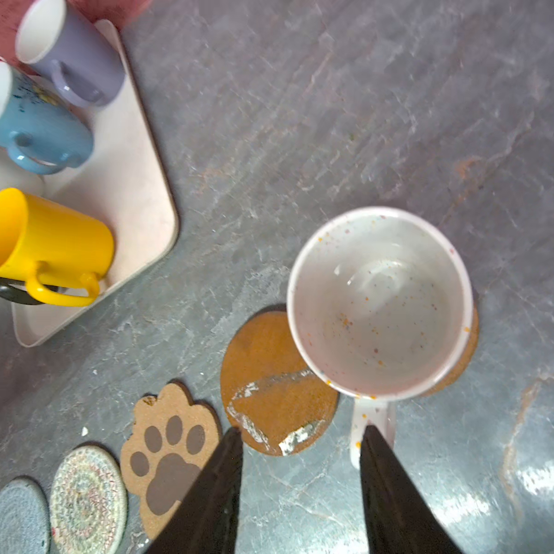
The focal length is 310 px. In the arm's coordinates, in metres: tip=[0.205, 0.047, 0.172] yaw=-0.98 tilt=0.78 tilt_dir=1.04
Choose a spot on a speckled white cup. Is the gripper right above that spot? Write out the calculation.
Speckled white cup: pixel (381, 301)
Spot straight below the gripper: (349, 403)
Offset right in the picture ≈ 0.009 m
Offset up in the picture ≈ 0.058 m
Picture right, in the arm's axes = (cos(yaw), sin(yaw)) = (cos(-0.98), sin(-0.98)) = (0.557, -0.830)
Picture up, in the arm's axes = (-sin(yaw), cos(yaw)) = (0.830, 0.557)
Move = offset right × picture right + offset up × picture up = 0.009 × (0.557, -0.830) + 0.058 × (0.830, 0.557) = (0.053, 0.025) m
Goal = tip + move = (0.205, 0.047) + (0.053, 0.025) = (0.258, 0.072) m
Distance to move = √(0.053² + 0.025²) = 0.059 m
Lined up (within 0.02 m)? 0.059 ≥ 0.02, so no
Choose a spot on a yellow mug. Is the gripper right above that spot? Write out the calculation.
Yellow mug: pixel (39, 243)
Spot straight below the gripper: (349, 403)
Offset right in the picture ≈ -0.288 m
Offset up in the picture ≈ 0.114 m
Picture right, in the arm's axes = (cos(yaw), sin(yaw)) = (cos(-0.98), sin(-0.98)) = (0.557, -0.830)
Picture up, in the arm's axes = (-sin(yaw), cos(yaw)) = (0.830, 0.557)
Move = offset right × picture right + offset up × picture up = -0.288 × (0.557, -0.830) + 0.114 × (0.830, 0.557) = (-0.066, 0.303) m
Goal = tip + move = (0.205, 0.047) + (-0.066, 0.303) = (0.139, 0.350) m
Distance to move = √((-0.066)² + 0.303²) = 0.310 m
Lined up (within 0.02 m)? 0.310 ≥ 0.02, so no
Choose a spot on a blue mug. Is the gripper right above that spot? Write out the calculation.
Blue mug: pixel (14, 114)
Spot straight below the gripper: (349, 403)
Offset right in the picture ≈ -0.350 m
Offset up in the picture ≈ 0.254 m
Picture right, in the arm's axes = (cos(yaw), sin(yaw)) = (cos(-0.98), sin(-0.98)) = (0.557, -0.830)
Picture up, in the arm's axes = (-sin(yaw), cos(yaw)) = (0.830, 0.557)
Move = offset right × picture right + offset up × picture up = -0.350 × (0.557, -0.830) + 0.254 × (0.830, 0.557) = (0.016, 0.432) m
Goal = tip + move = (0.205, 0.047) + (0.016, 0.432) = (0.221, 0.479) m
Distance to move = √(0.016² + 0.432²) = 0.432 m
Lined up (within 0.02 m)? 0.432 ≥ 0.02, so no
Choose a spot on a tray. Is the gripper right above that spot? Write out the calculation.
Tray: pixel (116, 189)
Spot straight below the gripper: (349, 403)
Offset right in the picture ≈ -0.307 m
Offset up in the picture ≈ 0.206 m
Picture right, in the arm's axes = (cos(yaw), sin(yaw)) = (cos(-0.98), sin(-0.98)) = (0.557, -0.830)
Picture up, in the arm's axes = (-sin(yaw), cos(yaw)) = (0.830, 0.557)
Move = offset right × picture right + offset up × picture up = -0.307 × (0.557, -0.830) + 0.206 × (0.830, 0.557) = (0.000, 0.370) m
Goal = tip + move = (0.205, 0.047) + (0.000, 0.370) = (0.205, 0.417) m
Distance to move = √(0.000² + 0.370²) = 0.370 m
Lined up (within 0.02 m)? 0.370 ≥ 0.02, so no
